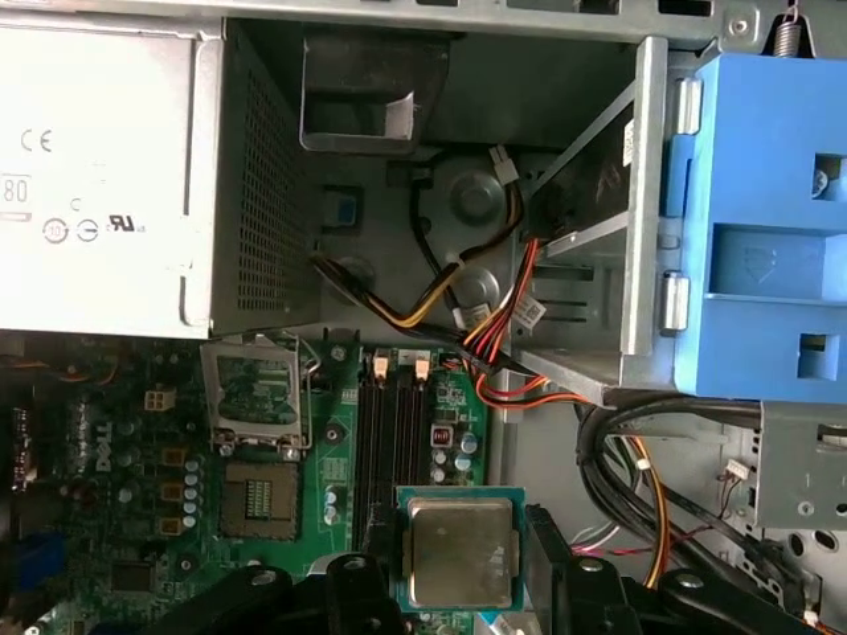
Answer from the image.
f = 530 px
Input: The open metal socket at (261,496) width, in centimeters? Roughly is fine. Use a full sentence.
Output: The physical width of the open metal socket at (261,496) comes out to 4 centimeters.
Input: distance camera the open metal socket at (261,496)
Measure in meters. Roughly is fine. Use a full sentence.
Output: The open metal socket at (261,496) has a depth from the camera of 0.28 meters.
